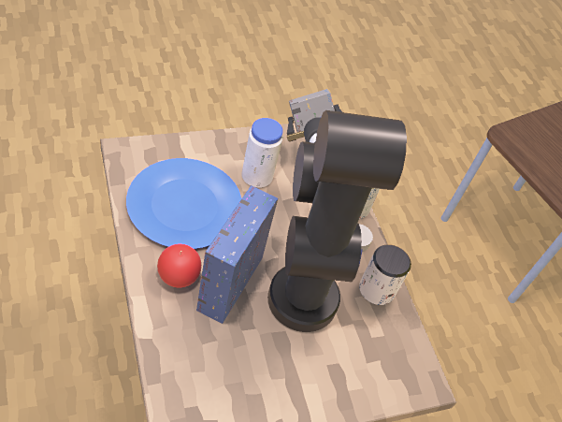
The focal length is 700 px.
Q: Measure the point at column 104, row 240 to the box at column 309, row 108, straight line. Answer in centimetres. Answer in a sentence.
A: distance from the point at column 104, row 240 to the box at column 309, row 108 is roughly 108 centimeters
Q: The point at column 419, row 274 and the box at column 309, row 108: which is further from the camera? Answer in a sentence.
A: Checking the point at column 419, row 274 against the box at column 309, row 108, the farther from the camera turns out to be the point at column 419, row 274.
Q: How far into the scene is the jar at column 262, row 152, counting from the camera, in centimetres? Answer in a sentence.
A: The camera sees the jar at column 262, row 152 at a depth of 141 centimeters.
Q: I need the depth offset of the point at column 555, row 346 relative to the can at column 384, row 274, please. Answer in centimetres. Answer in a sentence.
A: Along the optical axis, the point at column 555, row 346 is offset behind the can at column 384, row 274 by 103 centimeters.
